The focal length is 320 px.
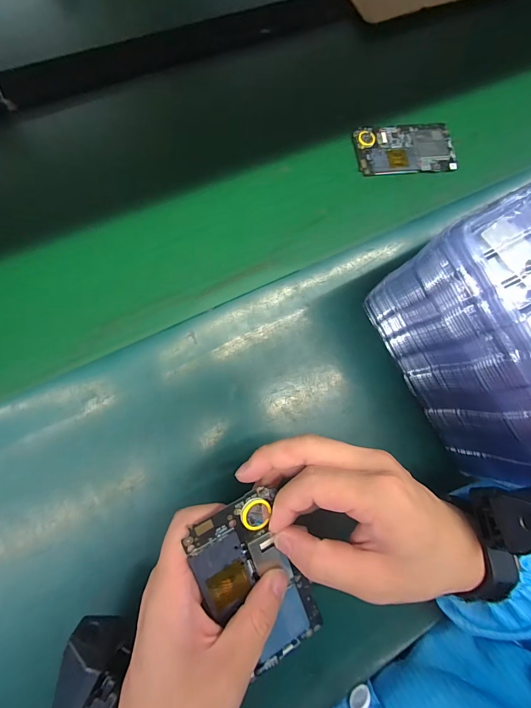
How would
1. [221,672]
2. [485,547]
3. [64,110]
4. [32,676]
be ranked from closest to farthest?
[221,672] < [485,547] < [32,676] < [64,110]

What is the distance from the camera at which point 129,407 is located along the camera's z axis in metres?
0.300

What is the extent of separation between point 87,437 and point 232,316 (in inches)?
6.71

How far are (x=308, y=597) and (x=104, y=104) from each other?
548 millimetres

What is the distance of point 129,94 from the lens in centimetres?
39.6

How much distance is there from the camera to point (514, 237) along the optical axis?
21.3 centimetres

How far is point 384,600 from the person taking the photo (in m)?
0.192

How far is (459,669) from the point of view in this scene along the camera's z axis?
263mm

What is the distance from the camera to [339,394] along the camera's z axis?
0.329 metres

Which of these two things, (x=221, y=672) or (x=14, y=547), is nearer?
(x=221, y=672)

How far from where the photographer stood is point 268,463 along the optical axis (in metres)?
0.218

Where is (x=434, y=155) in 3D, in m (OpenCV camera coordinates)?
(0.208, -0.246, 0.401)

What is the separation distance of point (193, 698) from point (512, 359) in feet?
0.879

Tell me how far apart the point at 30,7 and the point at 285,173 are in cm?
42.7

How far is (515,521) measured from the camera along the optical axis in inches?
7.59

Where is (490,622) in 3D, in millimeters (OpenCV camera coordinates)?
(172, 204, 247)

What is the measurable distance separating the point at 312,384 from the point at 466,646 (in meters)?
0.266

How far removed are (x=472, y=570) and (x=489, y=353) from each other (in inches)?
5.49

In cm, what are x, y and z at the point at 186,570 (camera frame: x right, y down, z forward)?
(-4.7, 12.8, 19.3)

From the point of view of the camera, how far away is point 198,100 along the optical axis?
425 millimetres

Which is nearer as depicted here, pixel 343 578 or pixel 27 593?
pixel 343 578

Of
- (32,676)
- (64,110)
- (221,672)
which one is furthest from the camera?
(64,110)

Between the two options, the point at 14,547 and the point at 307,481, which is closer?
the point at 307,481
